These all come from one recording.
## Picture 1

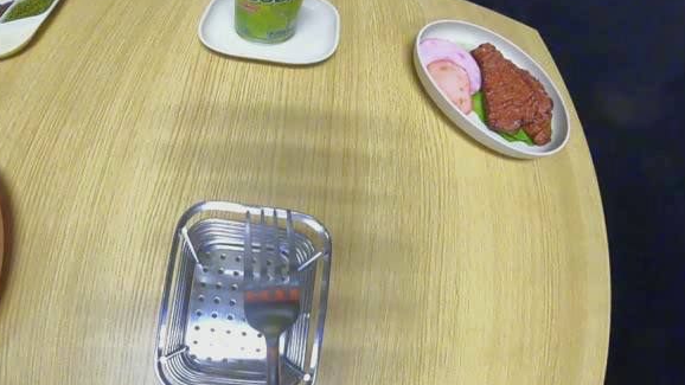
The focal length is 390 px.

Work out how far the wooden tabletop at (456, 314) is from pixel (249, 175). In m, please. 0.208
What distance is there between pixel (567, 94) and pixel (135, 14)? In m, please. 0.547
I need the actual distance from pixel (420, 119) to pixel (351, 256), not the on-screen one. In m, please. 0.169
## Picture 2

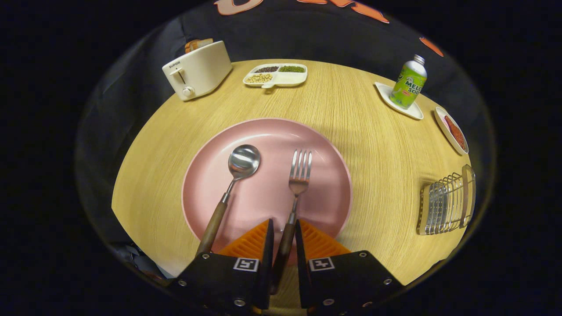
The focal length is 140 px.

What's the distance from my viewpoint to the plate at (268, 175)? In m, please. 0.184
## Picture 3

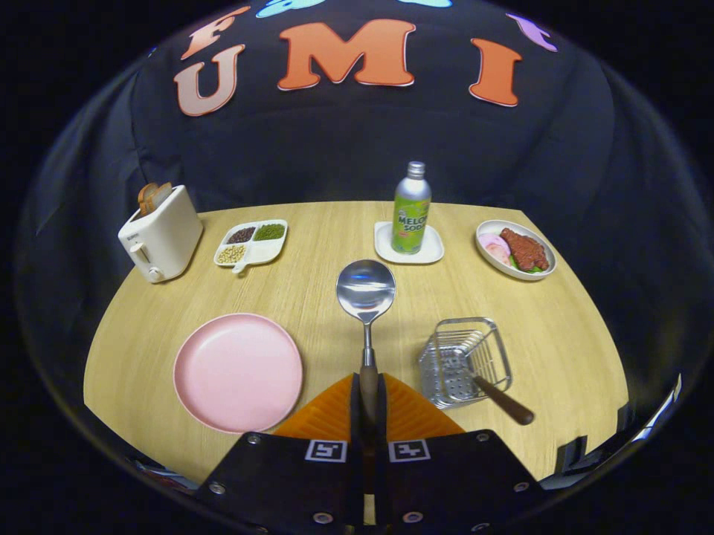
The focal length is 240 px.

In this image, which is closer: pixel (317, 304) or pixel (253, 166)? pixel (317, 304)
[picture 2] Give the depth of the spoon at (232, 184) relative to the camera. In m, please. 0.172
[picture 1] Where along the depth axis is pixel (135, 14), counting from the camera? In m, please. 0.343
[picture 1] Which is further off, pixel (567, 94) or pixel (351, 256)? pixel (567, 94)
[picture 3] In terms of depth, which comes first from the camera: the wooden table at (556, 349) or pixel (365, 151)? wooden table at (556, 349)
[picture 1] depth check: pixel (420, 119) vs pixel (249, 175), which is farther pixel (420, 119)
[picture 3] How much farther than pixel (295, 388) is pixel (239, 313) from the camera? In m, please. 0.078
